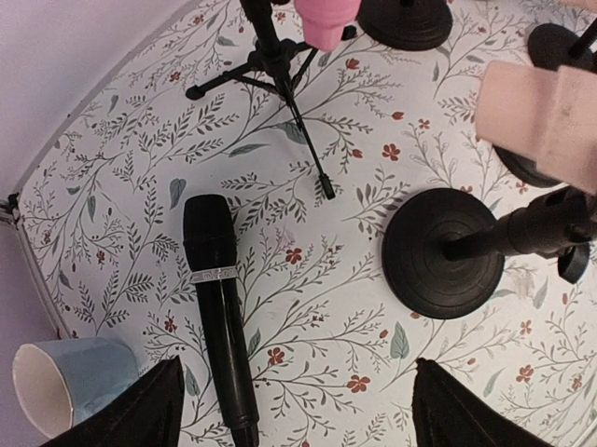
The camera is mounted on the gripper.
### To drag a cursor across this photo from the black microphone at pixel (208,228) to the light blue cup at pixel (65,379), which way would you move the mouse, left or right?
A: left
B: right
A

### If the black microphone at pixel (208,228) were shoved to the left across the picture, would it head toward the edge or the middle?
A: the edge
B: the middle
A

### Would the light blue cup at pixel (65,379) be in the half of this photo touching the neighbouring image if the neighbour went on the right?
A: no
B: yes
A

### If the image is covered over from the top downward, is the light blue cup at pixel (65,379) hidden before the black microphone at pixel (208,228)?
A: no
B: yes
A

